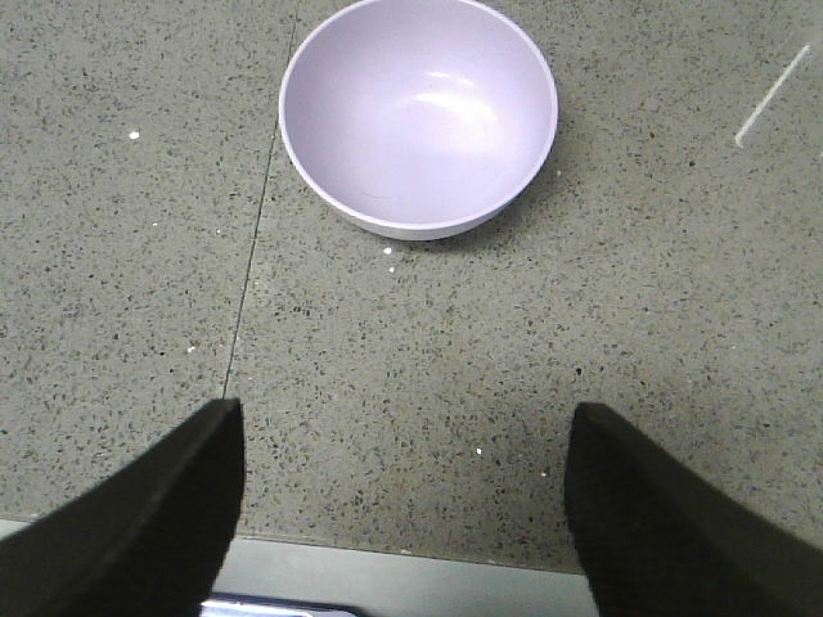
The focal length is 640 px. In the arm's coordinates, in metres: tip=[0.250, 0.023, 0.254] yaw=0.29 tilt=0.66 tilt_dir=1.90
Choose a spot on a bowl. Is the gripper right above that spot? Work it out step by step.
Bowl: at (418, 103)
Going straight down, the gripper lands at: (414, 465)
Error right in the image: about 0.000 m
Error up in the image: about 0.196 m
Image right, in the arm's axes = (cos(yaw), sin(yaw)) = (cos(0.29), sin(0.29)) = (0.958, 0.286)
Image up, in the arm's axes = (-sin(yaw), cos(yaw)) = (-0.286, 0.958)
Move = error right * image right + error up * image up = 0.000 * (0.958, 0.286) + 0.196 * (-0.286, 0.958) = (-0.056, 0.188) m
Goal = tip + move = (0.250, 0.023) + (-0.056, 0.188) = (0.194, 0.211) m
Length of the move = sqrt((-0.056)^2 + 0.188^2) = 0.196 m
Lined up (within 0.02 m)? 0.196 >= 0.02, so no
